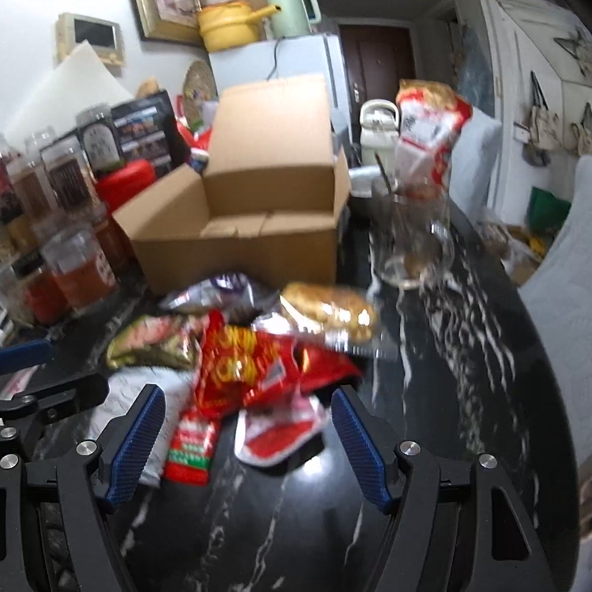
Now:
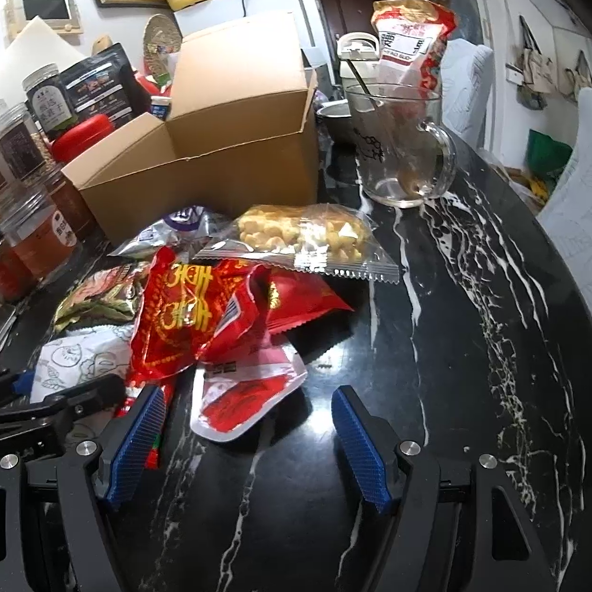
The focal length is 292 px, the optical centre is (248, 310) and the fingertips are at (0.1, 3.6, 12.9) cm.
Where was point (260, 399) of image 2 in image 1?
[292, 436]
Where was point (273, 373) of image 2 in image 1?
[301, 417]
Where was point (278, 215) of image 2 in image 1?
[313, 298]
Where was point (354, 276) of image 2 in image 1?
[365, 352]
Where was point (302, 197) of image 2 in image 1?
[325, 275]
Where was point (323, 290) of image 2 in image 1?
[341, 358]
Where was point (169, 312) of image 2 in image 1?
[224, 367]
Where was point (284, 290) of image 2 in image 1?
[313, 357]
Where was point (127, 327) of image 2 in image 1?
[189, 374]
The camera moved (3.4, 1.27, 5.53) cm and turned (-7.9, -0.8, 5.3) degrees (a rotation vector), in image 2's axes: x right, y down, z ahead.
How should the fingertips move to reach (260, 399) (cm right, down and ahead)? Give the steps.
Same point in image 1: (292, 436)
Lens distortion: too large to triangulate
Depth ≈ 13.8 cm
Right of the camera ≈ 0.6 cm
Down from the camera ≈ 4.4 cm
From the fingertips = (right, down, depth) − fingertips = (0.6, 4.4, 13.8) − (0.1, 3.6, 12.9) = (0.5, 0.8, 0.9) cm
Is that point where the fingertips would close? maybe
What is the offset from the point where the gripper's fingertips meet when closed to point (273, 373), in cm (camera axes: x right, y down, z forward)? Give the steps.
Same point in image 1: (301, 417)
Lens distortion: too large to triangulate
Depth ≈ 14.9 cm
Right of the camera = (x − centre x) × depth ÷ focal length = (273 − 248) × 14.9 ÷ 292 = 1.3 cm
Down from the camera = (y − centre y) × depth ÷ focal length = (373 − 310) × 14.9 ÷ 292 = 3.2 cm
From the fingertips = (right, down, depth) − fingertips = (1.3, 3.2, 14.9) − (0.1, 3.6, 12.9) = (1.2, -0.4, 2.0) cm
Is that point where the fingertips would close? no
